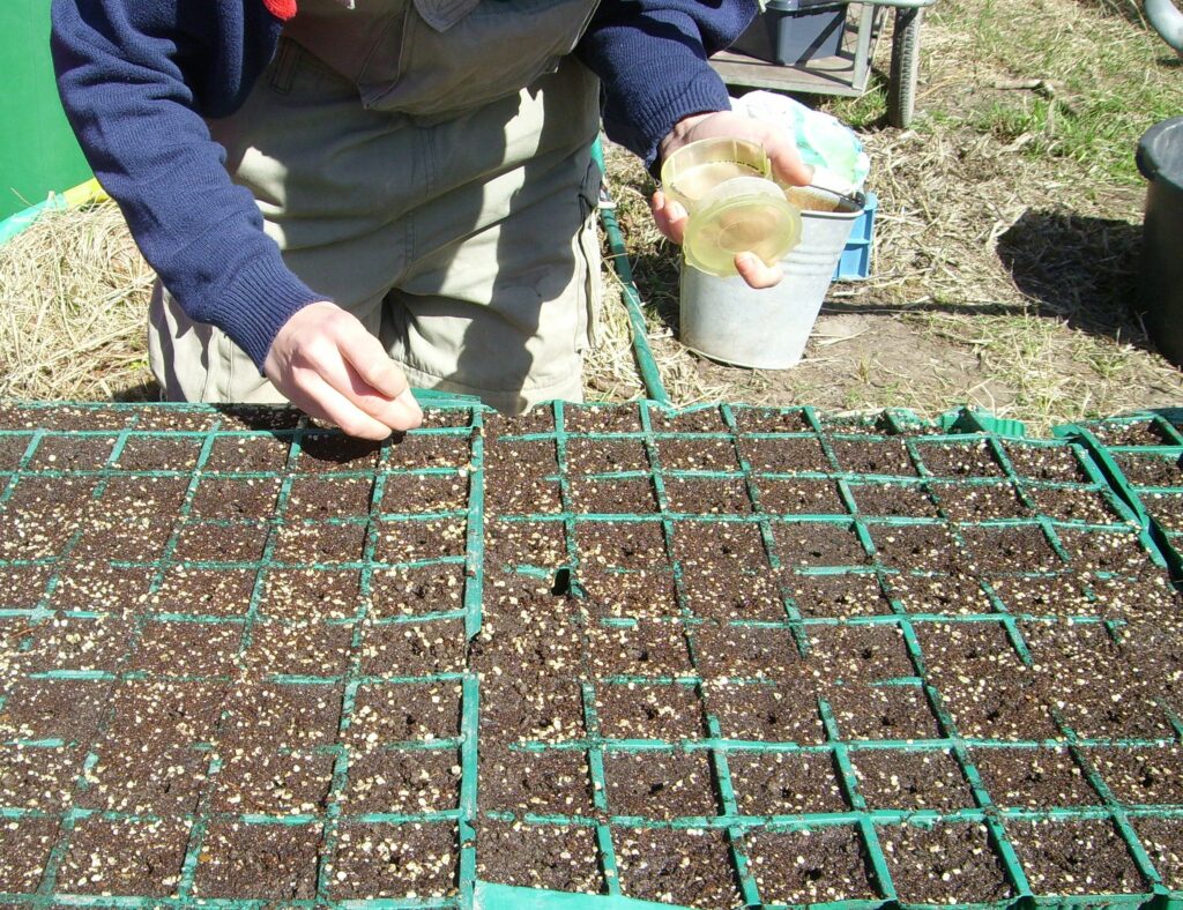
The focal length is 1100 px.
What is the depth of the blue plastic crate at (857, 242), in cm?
298.2
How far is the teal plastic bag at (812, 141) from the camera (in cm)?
267.2
